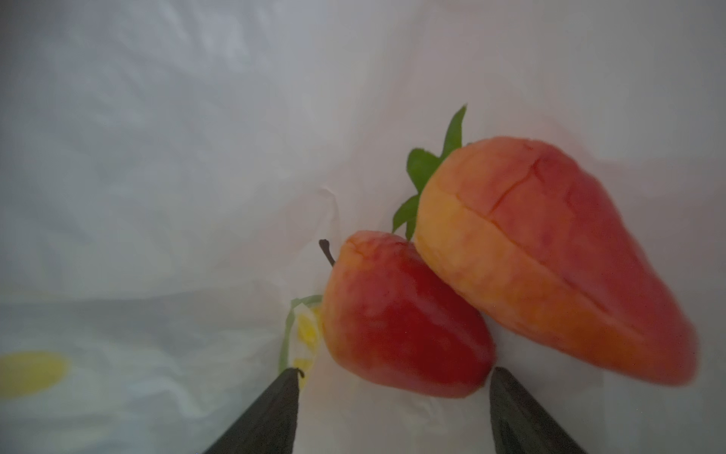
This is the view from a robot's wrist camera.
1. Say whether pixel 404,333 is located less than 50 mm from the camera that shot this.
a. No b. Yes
a
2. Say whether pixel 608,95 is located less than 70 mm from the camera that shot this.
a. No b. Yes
a
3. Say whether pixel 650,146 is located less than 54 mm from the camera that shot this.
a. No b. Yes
a
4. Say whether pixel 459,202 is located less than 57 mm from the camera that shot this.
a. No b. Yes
a
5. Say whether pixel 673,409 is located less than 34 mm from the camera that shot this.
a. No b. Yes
a
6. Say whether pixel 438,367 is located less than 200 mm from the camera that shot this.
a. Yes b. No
a
